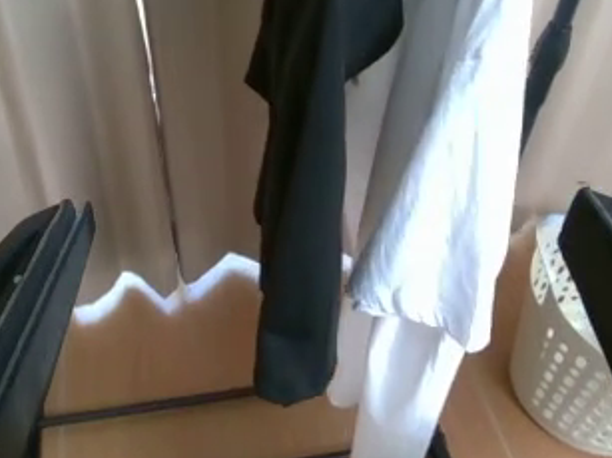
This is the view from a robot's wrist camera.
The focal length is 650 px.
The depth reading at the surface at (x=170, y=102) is one hundred twelve centimetres.
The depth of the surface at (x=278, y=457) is one hundred nineteen centimetres.
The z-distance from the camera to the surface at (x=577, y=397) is one hundred thirteen centimetres.
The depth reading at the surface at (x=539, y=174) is one hundred fifty centimetres.
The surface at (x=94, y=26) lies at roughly ninety-nine centimetres from the camera.
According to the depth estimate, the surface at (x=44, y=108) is one hundred seven centimetres from the camera.
